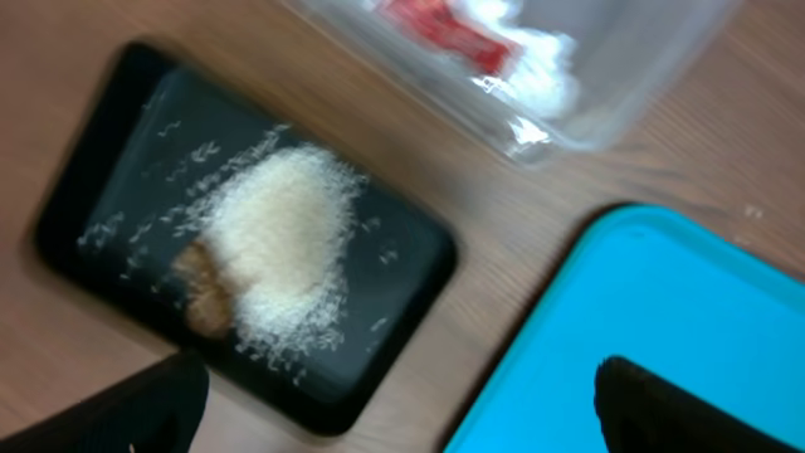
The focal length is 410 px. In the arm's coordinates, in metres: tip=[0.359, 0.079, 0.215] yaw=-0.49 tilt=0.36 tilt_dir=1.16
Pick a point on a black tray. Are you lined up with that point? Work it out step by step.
Black tray: at (166, 112)
Where the gripper would land: (411, 244)
Gap right in the image ≈ -0.187 m
Gap up in the image ≈ 0.098 m
Image right, in the arm's axes = (cos(yaw), sin(yaw)) = (cos(-0.49), sin(-0.49)) = (0.882, -0.471)
Image up, in the arm's axes = (-sin(yaw), cos(yaw)) = (0.471, 0.882)
Move = gap right * image right + gap up * image up = -0.187 * (0.882, -0.471) + 0.098 * (0.471, 0.882) = (-0.119, 0.175) m
Target = tip + move = (0.359, 0.079) + (-0.119, 0.175) = (0.240, 0.254) m
Length of the move = sqrt((-0.119)^2 + 0.175^2) = 0.212 m
Lined up (within 0.02 m)? 0.212 >= 0.02, so no
